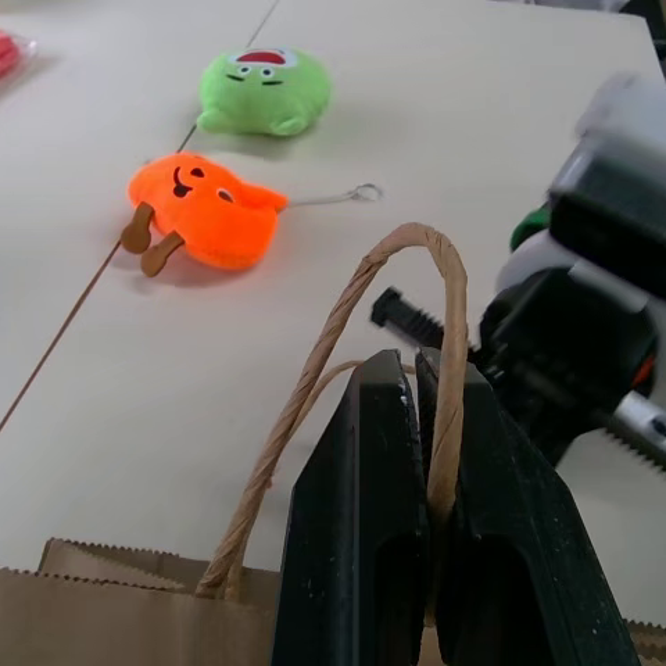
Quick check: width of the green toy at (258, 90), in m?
0.061 metres
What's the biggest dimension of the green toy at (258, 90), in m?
0.094 metres
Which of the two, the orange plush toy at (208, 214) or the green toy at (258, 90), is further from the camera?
the green toy
